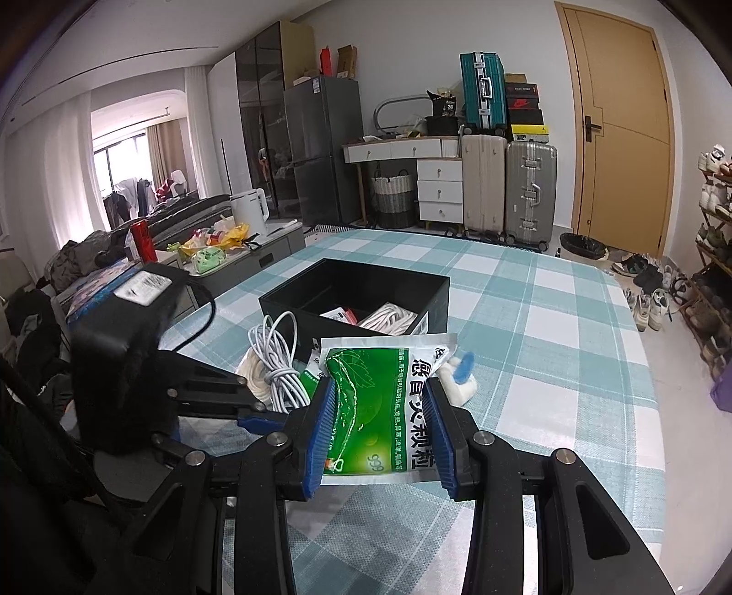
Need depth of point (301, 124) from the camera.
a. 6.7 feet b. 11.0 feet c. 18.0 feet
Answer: a.
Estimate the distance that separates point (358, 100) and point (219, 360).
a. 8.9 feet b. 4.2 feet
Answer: a.
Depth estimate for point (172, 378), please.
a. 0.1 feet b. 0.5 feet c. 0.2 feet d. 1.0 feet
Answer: b.
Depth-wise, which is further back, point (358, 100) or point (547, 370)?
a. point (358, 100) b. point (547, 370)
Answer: a.
